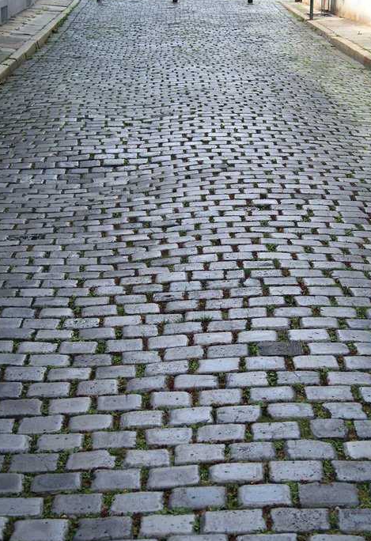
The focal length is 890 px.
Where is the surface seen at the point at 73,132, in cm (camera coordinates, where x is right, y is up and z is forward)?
(-117, 144, 925)

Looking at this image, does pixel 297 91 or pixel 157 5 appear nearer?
pixel 297 91

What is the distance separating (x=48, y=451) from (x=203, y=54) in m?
12.5

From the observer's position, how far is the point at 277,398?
379 cm

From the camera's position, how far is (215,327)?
177 inches

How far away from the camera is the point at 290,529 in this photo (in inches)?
116

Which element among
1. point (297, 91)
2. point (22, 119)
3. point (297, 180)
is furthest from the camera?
point (297, 91)

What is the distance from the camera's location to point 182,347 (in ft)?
14.1

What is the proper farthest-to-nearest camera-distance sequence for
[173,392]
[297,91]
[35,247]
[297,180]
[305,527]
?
[297,91] > [297,180] > [35,247] > [173,392] > [305,527]

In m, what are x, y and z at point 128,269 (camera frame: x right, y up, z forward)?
(-0.35, 0.01, 5.39)

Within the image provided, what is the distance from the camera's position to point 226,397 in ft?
12.5

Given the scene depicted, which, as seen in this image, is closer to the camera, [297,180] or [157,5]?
[297,180]

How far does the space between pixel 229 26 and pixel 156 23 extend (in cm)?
172

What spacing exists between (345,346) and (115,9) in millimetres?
20367

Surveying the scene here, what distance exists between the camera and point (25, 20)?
18.9 meters

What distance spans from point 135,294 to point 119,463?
1736 millimetres

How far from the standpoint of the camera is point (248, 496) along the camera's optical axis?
3.13 meters

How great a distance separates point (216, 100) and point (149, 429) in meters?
7.93

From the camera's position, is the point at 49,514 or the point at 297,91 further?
the point at 297,91

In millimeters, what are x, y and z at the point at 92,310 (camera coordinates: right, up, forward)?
(-499, -215, 4775)

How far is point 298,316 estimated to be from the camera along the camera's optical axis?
182 inches

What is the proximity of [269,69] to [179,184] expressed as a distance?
270 inches

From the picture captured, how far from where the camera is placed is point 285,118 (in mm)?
9910
